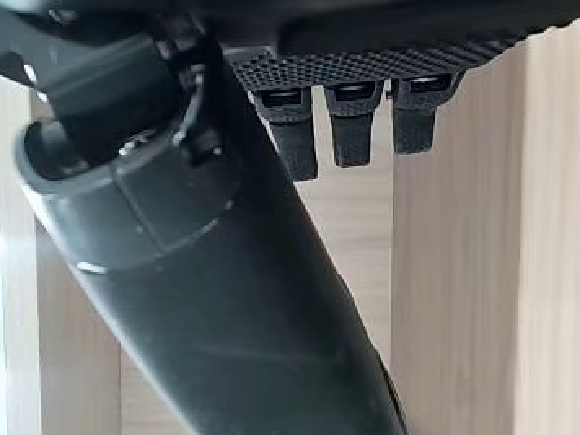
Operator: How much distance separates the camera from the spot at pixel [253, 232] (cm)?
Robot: 6.4 cm
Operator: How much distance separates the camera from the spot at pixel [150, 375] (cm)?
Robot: 7.2 cm
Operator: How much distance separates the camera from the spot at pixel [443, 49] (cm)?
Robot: 7.0 cm
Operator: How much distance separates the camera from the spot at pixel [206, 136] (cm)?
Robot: 5.9 cm
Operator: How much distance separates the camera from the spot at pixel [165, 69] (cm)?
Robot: 5.5 cm
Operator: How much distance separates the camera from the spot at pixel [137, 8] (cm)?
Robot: 5.3 cm
